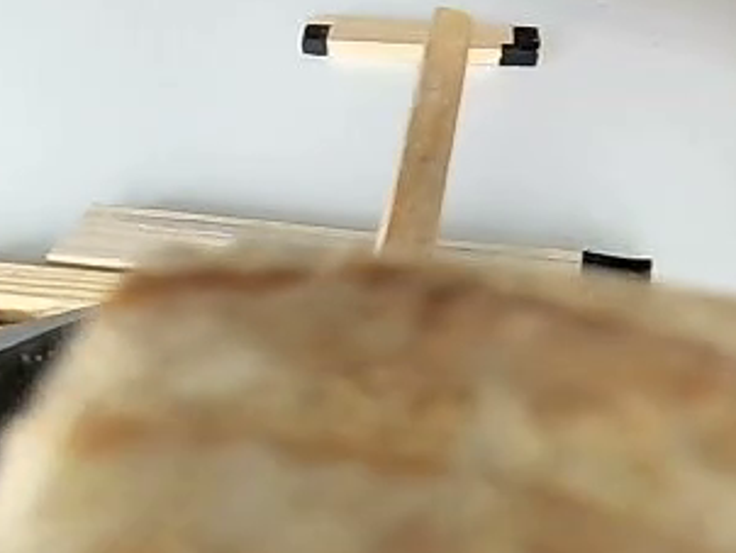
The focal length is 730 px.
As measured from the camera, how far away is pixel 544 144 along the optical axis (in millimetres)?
366

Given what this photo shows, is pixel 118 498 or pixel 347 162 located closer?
pixel 118 498

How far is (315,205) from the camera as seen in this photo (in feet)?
1.126

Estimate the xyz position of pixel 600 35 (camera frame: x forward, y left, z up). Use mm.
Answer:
(423, -134, 139)

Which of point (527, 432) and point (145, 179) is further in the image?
point (145, 179)

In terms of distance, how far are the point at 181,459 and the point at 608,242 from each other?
28.4cm

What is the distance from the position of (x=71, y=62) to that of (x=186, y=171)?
0.118 meters

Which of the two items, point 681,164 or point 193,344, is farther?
point 681,164

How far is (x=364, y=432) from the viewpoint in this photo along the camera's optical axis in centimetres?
7.9

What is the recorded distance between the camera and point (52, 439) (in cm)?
6.9

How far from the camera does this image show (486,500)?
0.257 feet

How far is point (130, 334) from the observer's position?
0.085m

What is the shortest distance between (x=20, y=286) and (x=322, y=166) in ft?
0.482

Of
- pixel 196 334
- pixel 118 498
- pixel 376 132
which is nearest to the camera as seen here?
pixel 118 498

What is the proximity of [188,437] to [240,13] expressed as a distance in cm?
41.1

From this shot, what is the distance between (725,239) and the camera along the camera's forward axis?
0.325 m

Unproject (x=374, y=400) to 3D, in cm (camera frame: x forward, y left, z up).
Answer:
(8.1, -0.1, -1.4)

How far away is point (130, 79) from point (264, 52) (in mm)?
75

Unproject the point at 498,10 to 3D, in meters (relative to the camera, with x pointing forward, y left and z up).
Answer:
(0.441, -0.078, 0.159)

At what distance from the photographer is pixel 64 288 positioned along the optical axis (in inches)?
10.90

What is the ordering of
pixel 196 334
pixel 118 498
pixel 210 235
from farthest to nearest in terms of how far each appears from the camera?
1. pixel 210 235
2. pixel 196 334
3. pixel 118 498

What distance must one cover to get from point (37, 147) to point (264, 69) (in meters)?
0.125

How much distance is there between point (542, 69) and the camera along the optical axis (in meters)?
0.406
